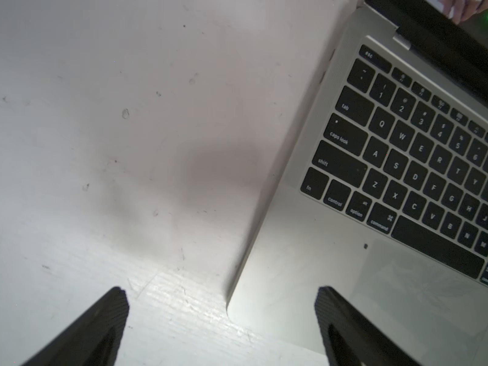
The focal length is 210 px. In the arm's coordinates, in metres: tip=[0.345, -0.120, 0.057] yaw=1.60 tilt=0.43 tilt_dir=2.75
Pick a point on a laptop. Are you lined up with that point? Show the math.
Laptop: at (389, 221)
Going straight down, the gripper lands at: (210, 254)
Offset right in the image ≈ 0.132 m
Offset up in the image ≈ 0.016 m
Image right, in the arm's axes = (cos(yaw), sin(yaw)) = (cos(1.60), sin(1.60)) = (-0.029, 1.000)
Image up, in the arm's axes = (-sin(yaw), cos(yaw)) = (-1.000, -0.029)
Move = offset right × image right + offset up × image up = 0.132 × (-0.029, 1.000) + 0.016 × (-1.000, -0.029) = (-0.020, 0.132) m
New position = tip + move = (0.345, -0.120) + (-0.020, 0.132) = (0.325, 0.012) m
Length of the move = √((-0.020)² + 0.132²) = 0.134 m
Lined up (within 0.02 m)? 0.134 ≥ 0.02, so no
